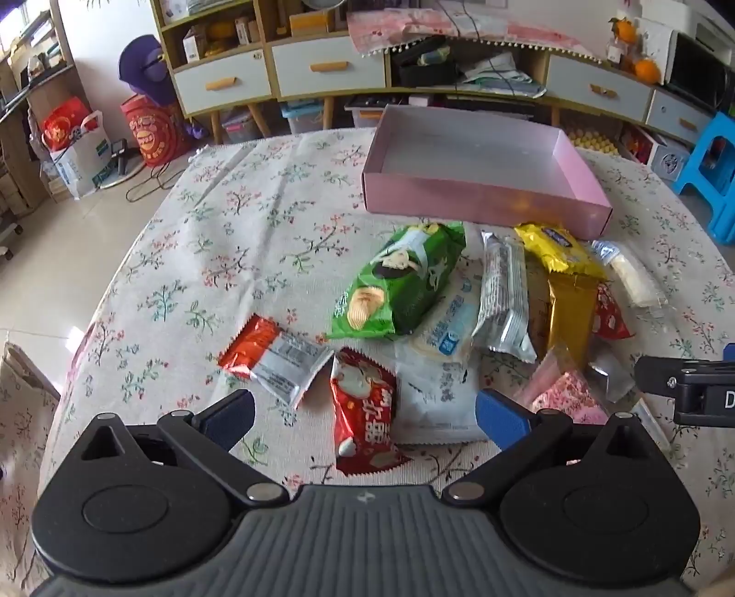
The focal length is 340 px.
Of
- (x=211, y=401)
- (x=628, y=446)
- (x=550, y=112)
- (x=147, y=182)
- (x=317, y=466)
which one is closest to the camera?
(x=628, y=446)

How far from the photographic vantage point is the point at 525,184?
1.152ft

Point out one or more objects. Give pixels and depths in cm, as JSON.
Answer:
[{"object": "green chip bag", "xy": [404, 280], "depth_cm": 21.0}, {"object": "floral-clothed desk", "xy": [221, 239], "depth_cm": 32.4}, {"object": "white plastic pouch", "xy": [432, 395], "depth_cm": 19.6}, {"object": "shallow pink cardboard box", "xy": [483, 200], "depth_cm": 28.9}, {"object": "long silver-and-white bar wrapper", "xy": [503, 294], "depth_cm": 20.5}]

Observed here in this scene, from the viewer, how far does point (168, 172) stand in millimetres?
1134

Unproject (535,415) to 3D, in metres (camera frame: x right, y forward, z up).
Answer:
(0.053, 0.093, -0.032)

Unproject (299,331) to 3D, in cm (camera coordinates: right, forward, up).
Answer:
(-4.8, 25.1, -1.4)

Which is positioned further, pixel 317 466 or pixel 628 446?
pixel 317 466

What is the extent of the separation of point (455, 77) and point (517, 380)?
107.8 cm

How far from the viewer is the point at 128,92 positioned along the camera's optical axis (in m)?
1.04

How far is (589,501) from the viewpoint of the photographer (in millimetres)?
49

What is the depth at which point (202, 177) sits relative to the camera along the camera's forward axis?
409 mm

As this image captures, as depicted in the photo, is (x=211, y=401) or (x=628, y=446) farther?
(x=211, y=401)

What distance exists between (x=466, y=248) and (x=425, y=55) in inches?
35.39

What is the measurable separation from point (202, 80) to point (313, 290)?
114.0 centimetres

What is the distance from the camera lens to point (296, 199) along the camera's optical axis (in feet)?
1.15

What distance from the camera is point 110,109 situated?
1083 mm

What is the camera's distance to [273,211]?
1.108 ft

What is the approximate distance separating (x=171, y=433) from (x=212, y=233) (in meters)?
0.30
